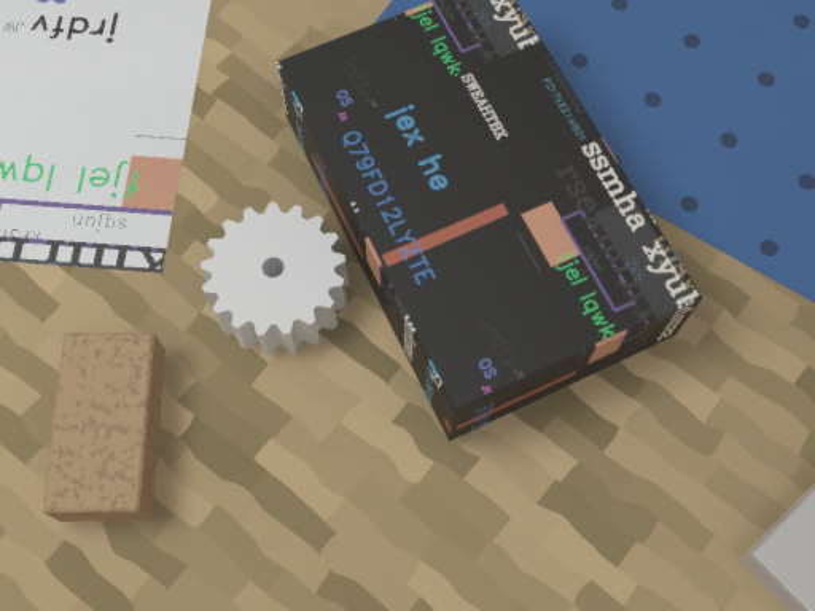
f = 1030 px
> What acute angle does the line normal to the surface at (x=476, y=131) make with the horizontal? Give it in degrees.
Roughly 90°.
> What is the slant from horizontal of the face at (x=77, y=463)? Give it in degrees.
Roughly 0°.
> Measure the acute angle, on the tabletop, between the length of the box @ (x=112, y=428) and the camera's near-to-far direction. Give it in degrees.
Roughly 1°.
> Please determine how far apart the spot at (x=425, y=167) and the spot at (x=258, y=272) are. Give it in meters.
Roughly 0.057 metres.
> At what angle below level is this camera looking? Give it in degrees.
Roughly 69°.
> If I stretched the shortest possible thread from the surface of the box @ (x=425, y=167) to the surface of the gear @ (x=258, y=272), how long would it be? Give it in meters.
Roughly 0.005 metres.
